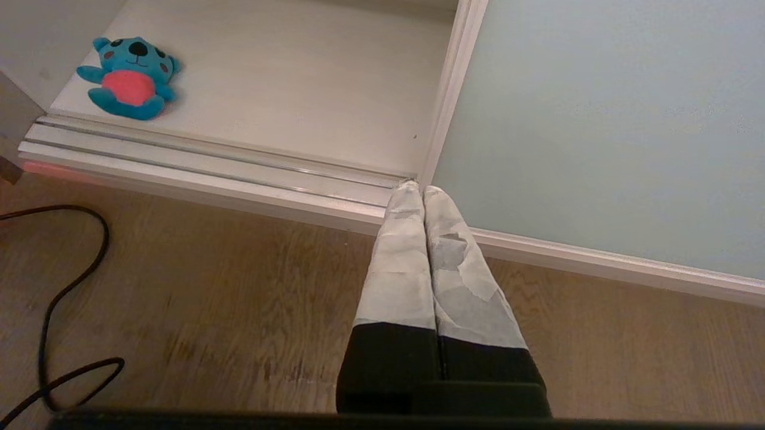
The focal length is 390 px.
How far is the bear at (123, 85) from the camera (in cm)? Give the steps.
True size ≈ 15.6 cm
Opposite edges: (108, 112), (149, 43)
Size in the image = √((149 − 108)² + (112 − 43)²) = 80 px
Depth = focal length × true size / size in the image = 390 × 15.6 / 80 = 76.0 cm
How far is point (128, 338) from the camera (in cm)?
65.5
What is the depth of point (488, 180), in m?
0.552
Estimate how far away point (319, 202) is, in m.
0.715
